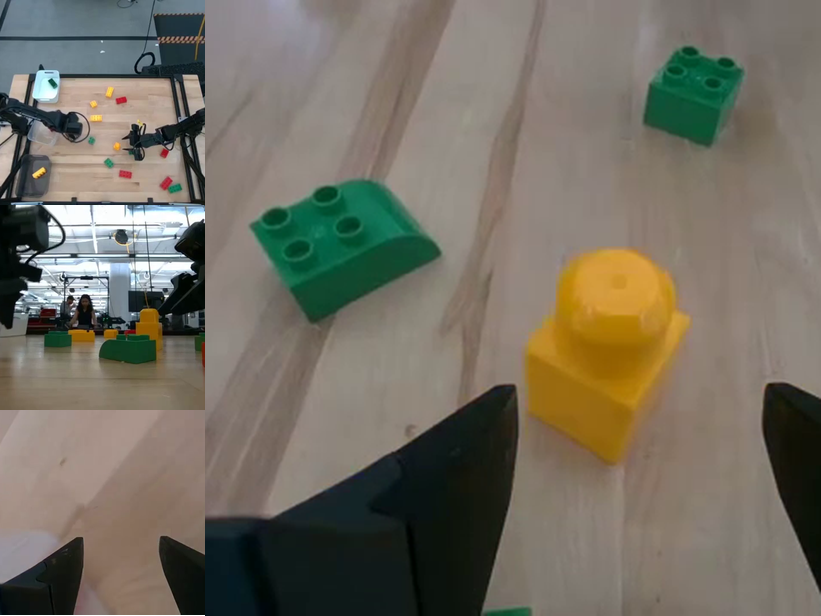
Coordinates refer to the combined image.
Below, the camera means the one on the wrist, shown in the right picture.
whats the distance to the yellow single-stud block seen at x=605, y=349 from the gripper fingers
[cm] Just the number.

1.3

